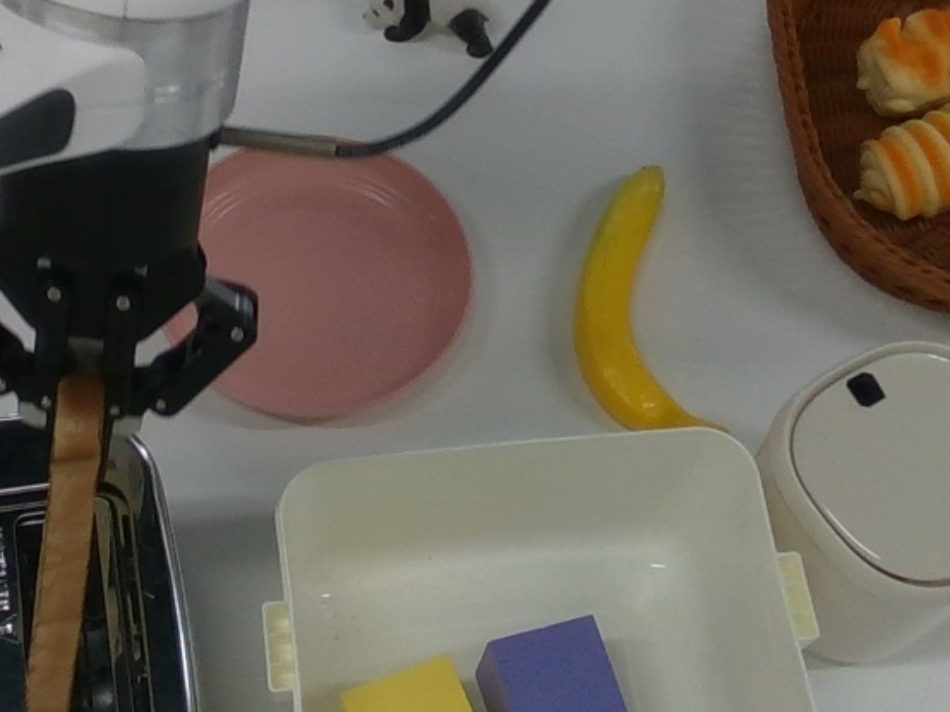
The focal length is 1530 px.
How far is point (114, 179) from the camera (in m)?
0.509
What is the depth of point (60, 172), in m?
0.508
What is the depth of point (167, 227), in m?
0.534
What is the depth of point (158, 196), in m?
0.522
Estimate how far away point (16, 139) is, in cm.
46.2
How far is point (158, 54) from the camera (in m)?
0.474
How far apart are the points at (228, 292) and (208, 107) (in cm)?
10.2
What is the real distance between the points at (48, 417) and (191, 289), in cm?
8.9
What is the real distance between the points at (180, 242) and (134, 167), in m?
0.042
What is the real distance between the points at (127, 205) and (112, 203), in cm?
0.5
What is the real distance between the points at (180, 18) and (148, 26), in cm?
1.1
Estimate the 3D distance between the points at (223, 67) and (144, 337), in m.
0.128
